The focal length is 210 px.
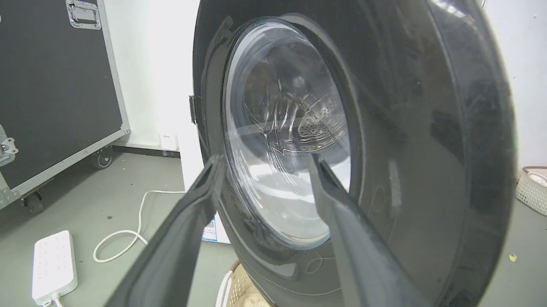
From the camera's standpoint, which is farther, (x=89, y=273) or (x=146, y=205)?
(x=146, y=205)

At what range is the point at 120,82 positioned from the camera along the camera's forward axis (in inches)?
41.96

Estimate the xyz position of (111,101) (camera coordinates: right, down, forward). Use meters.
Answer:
(-0.807, -0.236, 1.028)

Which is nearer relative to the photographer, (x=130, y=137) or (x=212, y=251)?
(x=212, y=251)

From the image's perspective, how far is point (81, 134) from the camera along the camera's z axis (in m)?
0.888

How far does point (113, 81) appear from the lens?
102.5cm

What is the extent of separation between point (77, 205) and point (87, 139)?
292 millimetres

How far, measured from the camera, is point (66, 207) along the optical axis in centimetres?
82.4

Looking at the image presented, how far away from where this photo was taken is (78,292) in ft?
1.750

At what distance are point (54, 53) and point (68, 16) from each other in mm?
162

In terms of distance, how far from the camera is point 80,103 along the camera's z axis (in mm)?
862

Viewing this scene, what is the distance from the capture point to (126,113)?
1.134m

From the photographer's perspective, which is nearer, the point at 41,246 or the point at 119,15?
the point at 41,246

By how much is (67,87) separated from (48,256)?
2.043 feet

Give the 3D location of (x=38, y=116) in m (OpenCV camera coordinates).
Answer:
(-0.833, -0.116, 0.701)

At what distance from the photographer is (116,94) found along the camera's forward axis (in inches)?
41.49

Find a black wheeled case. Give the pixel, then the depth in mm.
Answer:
(51, 85), 738 mm

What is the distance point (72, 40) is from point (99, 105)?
29.1cm
